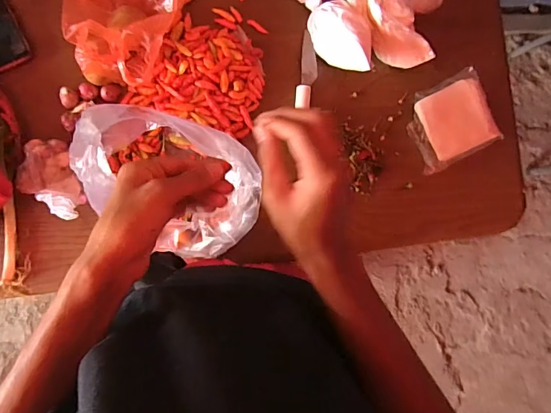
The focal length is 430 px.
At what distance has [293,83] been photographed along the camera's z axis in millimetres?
690

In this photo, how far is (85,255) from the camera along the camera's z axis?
12.13 inches

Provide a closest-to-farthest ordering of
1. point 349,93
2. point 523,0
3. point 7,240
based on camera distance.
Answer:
1. point 7,240
2. point 349,93
3. point 523,0

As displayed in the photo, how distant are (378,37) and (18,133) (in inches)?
22.40

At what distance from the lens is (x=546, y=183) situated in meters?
1.60

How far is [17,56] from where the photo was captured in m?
0.61

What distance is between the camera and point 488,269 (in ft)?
5.13

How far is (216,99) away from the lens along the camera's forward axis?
0.64 metres

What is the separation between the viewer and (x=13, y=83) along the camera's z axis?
61.1cm

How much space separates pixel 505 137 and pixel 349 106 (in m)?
0.27

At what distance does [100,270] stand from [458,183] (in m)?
0.60

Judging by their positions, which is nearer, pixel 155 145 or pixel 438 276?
pixel 155 145

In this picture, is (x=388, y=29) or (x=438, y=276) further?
(x=438, y=276)

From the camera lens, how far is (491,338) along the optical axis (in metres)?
1.57

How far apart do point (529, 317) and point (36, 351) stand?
1.70 meters

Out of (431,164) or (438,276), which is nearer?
(431,164)

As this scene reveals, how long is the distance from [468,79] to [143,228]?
611mm

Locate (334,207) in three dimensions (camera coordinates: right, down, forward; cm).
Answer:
(4.6, 0.0, 34.7)

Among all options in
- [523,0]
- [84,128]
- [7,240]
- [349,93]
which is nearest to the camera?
[84,128]

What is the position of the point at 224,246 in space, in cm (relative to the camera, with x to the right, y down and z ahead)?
(-6.8, 5.2, 56.4)

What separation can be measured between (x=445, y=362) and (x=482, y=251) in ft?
1.33

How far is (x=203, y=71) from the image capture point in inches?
25.25

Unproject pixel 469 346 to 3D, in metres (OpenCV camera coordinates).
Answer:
(0.668, 0.480, 1.552)
